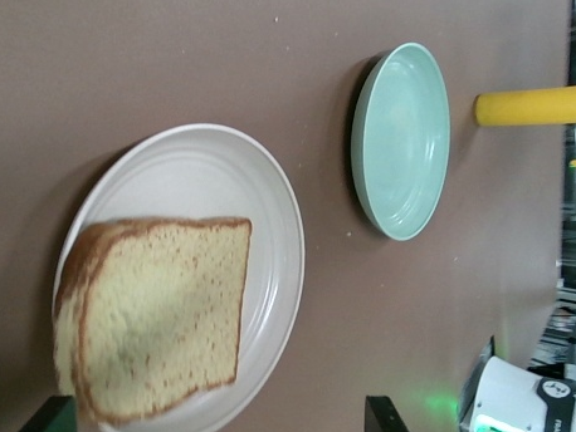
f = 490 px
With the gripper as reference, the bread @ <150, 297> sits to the left.
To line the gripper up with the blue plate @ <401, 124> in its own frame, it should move 172mm to the right and 135mm up.
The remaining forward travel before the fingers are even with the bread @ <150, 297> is 104mm.
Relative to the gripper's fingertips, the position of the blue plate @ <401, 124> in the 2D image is higher.
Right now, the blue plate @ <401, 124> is 437mm from the gripper tips.
